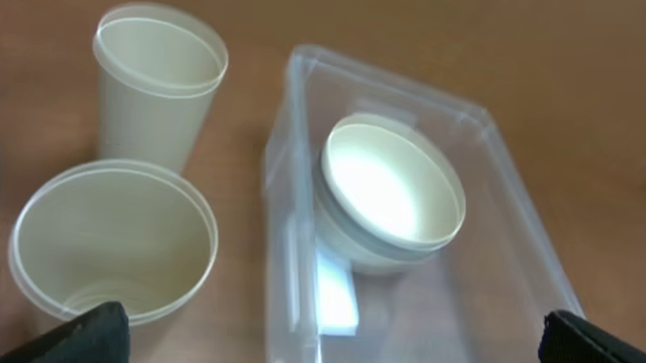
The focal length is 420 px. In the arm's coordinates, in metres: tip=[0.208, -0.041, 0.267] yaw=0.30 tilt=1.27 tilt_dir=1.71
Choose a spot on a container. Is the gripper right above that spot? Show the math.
Container: at (418, 337)
Going straight down, the gripper lands: below the picture
Gap right in the picture ≈ 0.239 m
Gap up in the picture ≈ 0.149 m
Picture right, in the arm's axes = (cos(yaw), sin(yaw)) = (cos(0.30), sin(0.30)) = (0.955, 0.296)
Picture up, in the arm's axes = (-sin(yaw), cos(yaw)) = (-0.296, 0.955)
Move = gap right × picture right + gap up × picture up = 0.239 × (0.955, 0.296) + 0.149 × (-0.296, 0.955) = (0.184, 0.213) m
New position = tip + move = (0.208, -0.041) + (0.184, 0.213) = (0.392, 0.172) m
Length of the move = √(0.184² + 0.213²) = 0.281 m
Lined up (within 0.02 m)? 0.281 ≥ 0.02, so no
